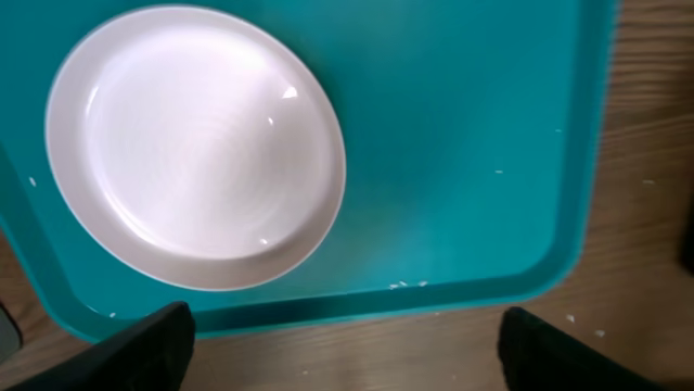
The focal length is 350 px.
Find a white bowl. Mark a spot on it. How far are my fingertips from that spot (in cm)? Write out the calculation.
Where the fingertips would meet: pixel (344, 321), depth ≈ 9.5 cm
White bowl: pixel (193, 136), depth ≈ 23.5 cm
Ahead = object depth − fingertip depth = 23.5 − 9.5 = 14.0 cm
Right of the fingertips ≈ -10.2 cm
Down from the fingertips ≈ -7.4 cm
Total distance = √(ahead² + right² + down²) = √(14.0² + (-10.2)² + (-7.4)²) = 18.8 cm
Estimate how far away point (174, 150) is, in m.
0.238
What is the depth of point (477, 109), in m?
0.238
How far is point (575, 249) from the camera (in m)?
0.262
